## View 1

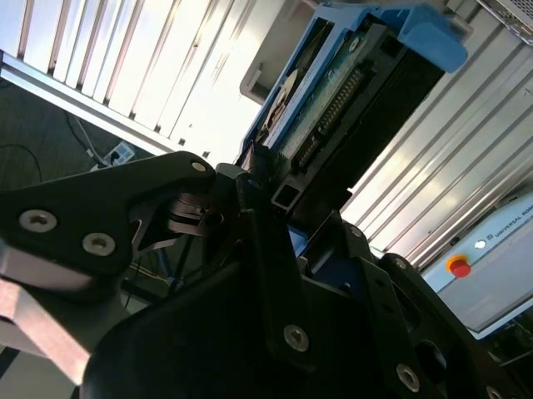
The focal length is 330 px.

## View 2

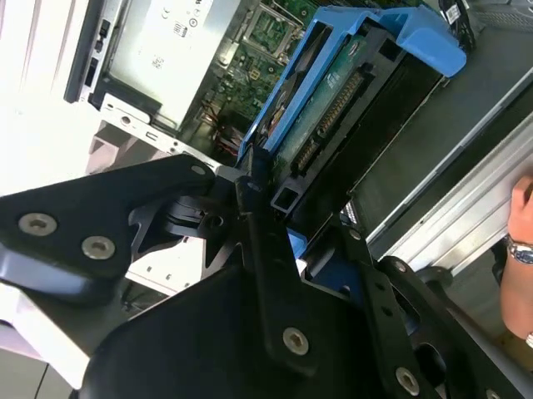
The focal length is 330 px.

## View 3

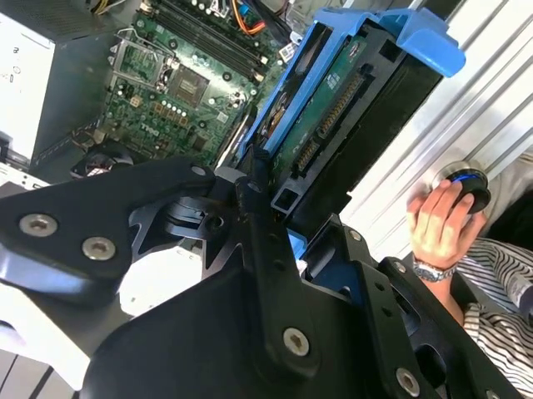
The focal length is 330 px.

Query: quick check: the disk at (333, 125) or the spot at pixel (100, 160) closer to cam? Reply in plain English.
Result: The disk at (333, 125) is closer.
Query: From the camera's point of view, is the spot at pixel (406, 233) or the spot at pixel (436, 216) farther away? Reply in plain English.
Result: That's the spot at pixel (406, 233).
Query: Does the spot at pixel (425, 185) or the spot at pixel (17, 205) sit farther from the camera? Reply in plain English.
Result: It's the spot at pixel (425, 185).
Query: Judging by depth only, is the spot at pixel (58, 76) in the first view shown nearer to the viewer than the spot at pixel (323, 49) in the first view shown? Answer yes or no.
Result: No
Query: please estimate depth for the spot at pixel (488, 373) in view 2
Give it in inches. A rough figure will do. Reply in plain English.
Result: Looks like 3 in.
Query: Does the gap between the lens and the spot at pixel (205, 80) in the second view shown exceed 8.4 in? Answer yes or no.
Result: Yes
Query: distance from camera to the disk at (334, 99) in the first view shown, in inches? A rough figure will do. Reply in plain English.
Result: It's 4 in away.
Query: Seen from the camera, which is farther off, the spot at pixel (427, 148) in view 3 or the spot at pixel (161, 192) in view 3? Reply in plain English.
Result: That's the spot at pixel (427, 148) in view 3.
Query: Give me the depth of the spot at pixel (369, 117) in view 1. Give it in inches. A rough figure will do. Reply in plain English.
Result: Somewhere near 4 in.
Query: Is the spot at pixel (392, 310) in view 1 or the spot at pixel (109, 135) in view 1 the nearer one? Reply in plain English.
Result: The spot at pixel (392, 310) in view 1 is closer.
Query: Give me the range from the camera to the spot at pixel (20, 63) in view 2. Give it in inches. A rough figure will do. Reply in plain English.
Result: 18 in.
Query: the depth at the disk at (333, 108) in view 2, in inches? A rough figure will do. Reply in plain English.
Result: That's 5 in.
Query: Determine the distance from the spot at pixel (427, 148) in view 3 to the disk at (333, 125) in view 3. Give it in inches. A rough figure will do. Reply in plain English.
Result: I'd say 16 in.
